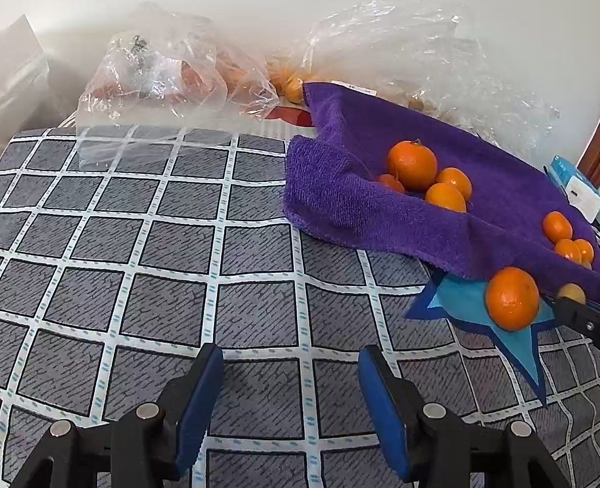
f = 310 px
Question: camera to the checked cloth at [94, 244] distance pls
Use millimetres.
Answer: Relative to the camera, the checked cloth at [94, 244] sits at a depth of 141 mm.

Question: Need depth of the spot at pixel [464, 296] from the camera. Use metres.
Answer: The z-distance from the camera to the spot at pixel [464, 296] is 0.174 m.

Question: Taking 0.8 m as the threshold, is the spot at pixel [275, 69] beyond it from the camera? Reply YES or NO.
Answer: NO.

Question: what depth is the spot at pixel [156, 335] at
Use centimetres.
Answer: The range from the camera to the spot at pixel [156, 335] is 11.6 cm.

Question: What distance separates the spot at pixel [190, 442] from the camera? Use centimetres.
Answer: From the lens, the spot at pixel [190, 442] is about 6.5 cm away.

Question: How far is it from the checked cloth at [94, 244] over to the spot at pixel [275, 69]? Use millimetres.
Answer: In the real scene, the checked cloth at [94, 244] and the spot at pixel [275, 69] are separated by 315 mm, point to point.

